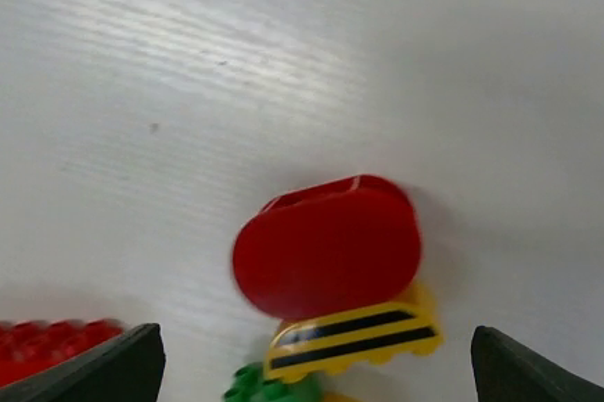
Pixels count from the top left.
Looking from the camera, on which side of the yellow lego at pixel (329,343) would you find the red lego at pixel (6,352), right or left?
left

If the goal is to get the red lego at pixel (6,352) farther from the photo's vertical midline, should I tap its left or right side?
right

